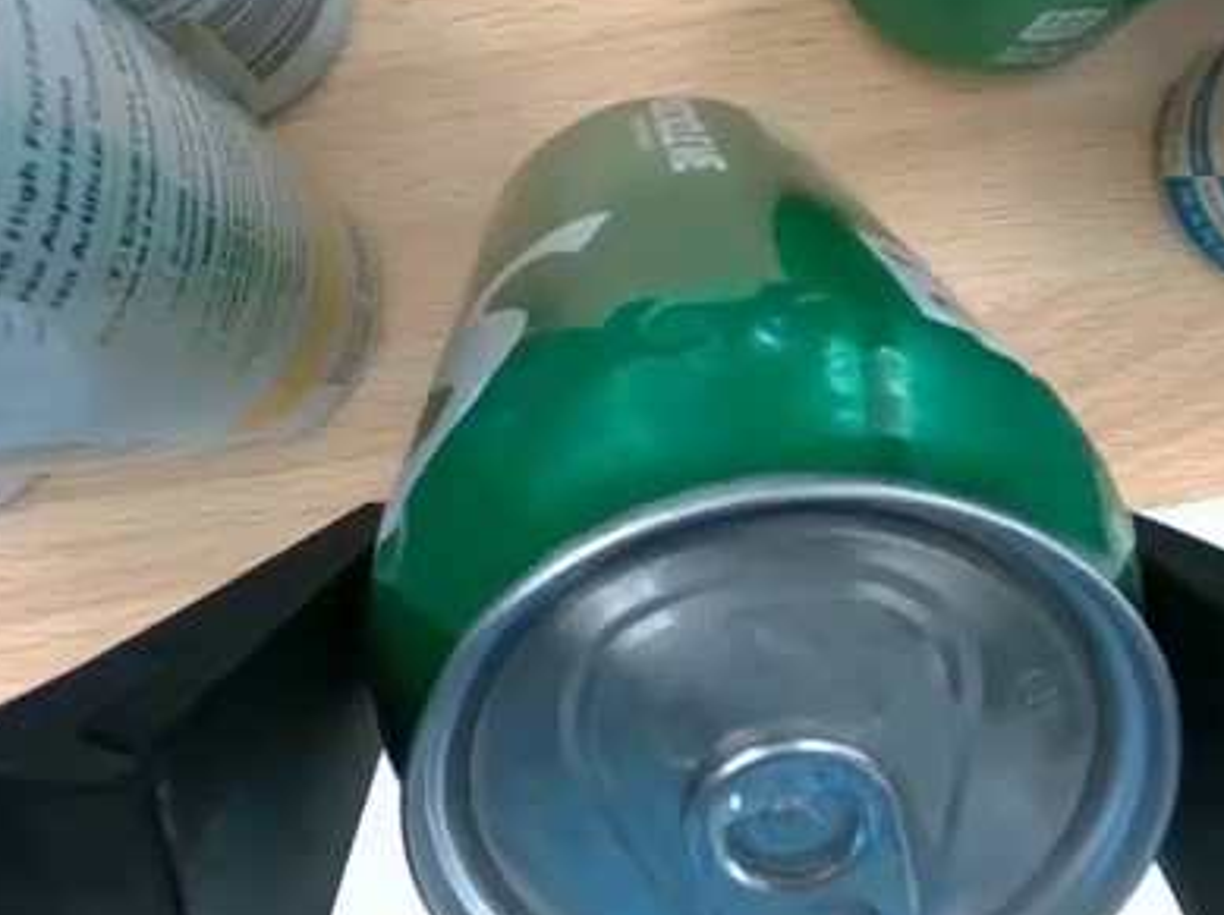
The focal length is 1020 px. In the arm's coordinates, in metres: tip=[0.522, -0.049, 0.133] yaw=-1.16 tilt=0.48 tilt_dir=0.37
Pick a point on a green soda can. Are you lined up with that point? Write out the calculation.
Green soda can: pixel (772, 674)
Where the gripper would land: (715, 560)
Gap right in the image ≈ 0.000 m
Gap up in the image ≈ -0.007 m
Image right, in the arm's axes = (cos(yaw), sin(yaw)) = (cos(-1.16), sin(-1.16)) = (0.399, -0.917)
Image up, in the arm's axes = (-sin(yaw), cos(yaw)) = (0.917, 0.399)
Move = gap right * image right + gap up * image up = 0.000 * (0.399, -0.917) + (-0.007) * (0.917, 0.399) = (-0.006, -0.003) m
Goal = tip + move = (0.522, -0.049) + (-0.006, -0.003) = (0.516, -0.052) m
Length of the move = sqrt((-0.006)^2 + (-0.003)^2) = 0.007 m
Lined up (within 0.02 m)? 0.007 < 0.02, so yes
